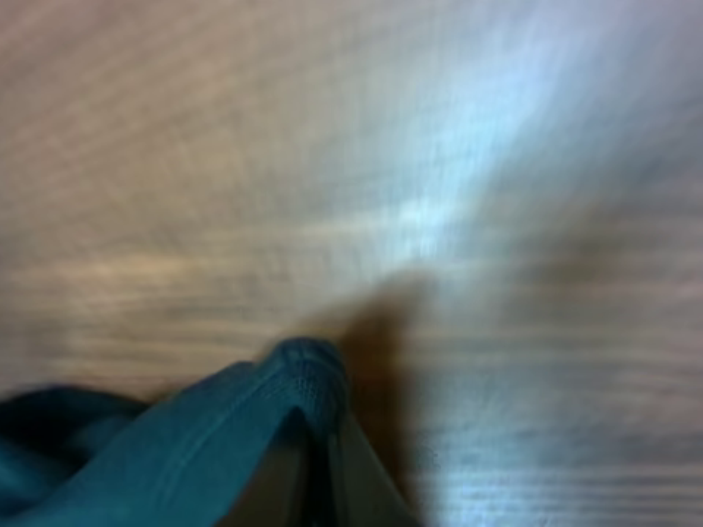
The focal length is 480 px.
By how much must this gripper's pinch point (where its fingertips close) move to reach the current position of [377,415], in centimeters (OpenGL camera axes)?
(1.6, -1.8, -7.0)

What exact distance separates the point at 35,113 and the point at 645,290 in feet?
0.771

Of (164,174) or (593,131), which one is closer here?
(593,131)

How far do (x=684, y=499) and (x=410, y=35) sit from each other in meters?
0.155

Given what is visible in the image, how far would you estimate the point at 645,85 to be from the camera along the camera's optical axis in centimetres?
12.9

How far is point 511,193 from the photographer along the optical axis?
0.467ft

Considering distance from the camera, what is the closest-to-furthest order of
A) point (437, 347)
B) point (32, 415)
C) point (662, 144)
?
point (662, 144), point (437, 347), point (32, 415)

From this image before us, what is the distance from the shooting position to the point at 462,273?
15.0 cm

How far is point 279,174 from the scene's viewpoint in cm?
16.3

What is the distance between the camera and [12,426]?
0.205 meters

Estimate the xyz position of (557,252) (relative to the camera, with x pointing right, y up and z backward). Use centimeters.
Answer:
(5.9, 0.3, -14.1)

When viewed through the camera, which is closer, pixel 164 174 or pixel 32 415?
pixel 164 174

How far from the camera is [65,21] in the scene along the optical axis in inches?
7.19

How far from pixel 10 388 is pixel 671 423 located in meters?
0.271

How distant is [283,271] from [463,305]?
0.062 meters

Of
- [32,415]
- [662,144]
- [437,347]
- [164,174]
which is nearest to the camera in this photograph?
[662,144]

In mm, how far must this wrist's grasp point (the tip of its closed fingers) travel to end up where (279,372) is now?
75

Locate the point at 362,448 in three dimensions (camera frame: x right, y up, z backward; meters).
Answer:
(0.002, -0.029, -0.074)

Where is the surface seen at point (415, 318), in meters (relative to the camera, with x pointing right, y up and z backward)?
(0.020, -0.018, -0.156)

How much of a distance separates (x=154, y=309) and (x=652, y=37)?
7.32 inches

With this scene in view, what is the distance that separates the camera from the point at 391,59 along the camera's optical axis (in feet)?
0.483

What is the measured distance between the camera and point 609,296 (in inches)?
5.45

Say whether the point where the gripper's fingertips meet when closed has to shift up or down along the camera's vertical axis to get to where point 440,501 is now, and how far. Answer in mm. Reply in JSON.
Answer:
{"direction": "down", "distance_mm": 46}

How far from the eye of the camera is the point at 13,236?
20.7 centimetres

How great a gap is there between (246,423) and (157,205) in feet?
0.295

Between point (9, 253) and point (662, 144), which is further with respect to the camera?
point (9, 253)

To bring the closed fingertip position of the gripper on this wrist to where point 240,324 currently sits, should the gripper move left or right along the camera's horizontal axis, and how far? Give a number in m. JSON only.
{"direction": "left", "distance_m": 0.035}
